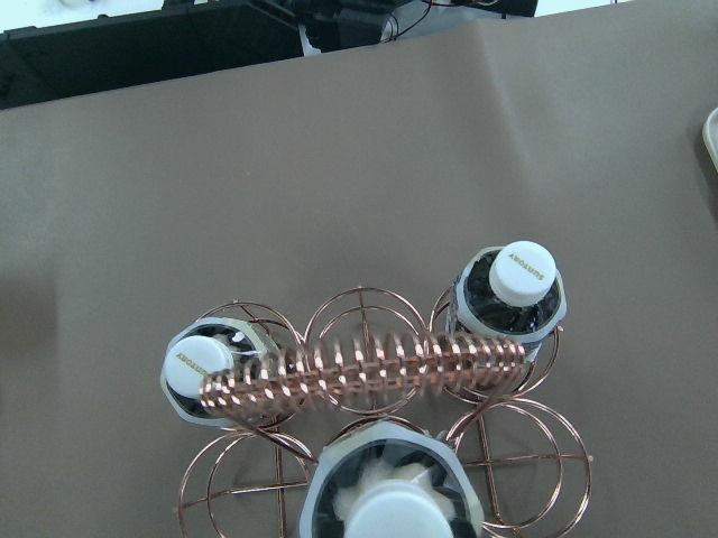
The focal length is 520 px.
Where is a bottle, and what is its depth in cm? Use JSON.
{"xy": [507, 296], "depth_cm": 26.3}
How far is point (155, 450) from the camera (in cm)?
44.5
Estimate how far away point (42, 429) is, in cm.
45.3
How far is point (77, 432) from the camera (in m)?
0.45
